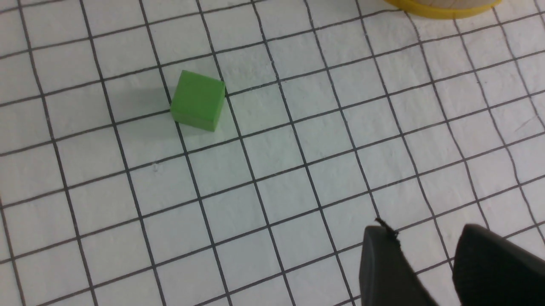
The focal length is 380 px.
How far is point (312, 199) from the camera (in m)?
0.342
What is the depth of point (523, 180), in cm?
38.0
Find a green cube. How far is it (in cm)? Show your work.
Pixel: (198, 99)
Edge pixels: (190, 126), (205, 75)
Span in pixels = √((205 − 190)² + (126 − 75)²) = 53 px
Real span ≈ 4.5 cm
Depth = focal length × real span ÷ span in pixels = 380 × 4.5 ÷ 53 = 32.3 cm
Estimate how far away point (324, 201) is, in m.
0.343
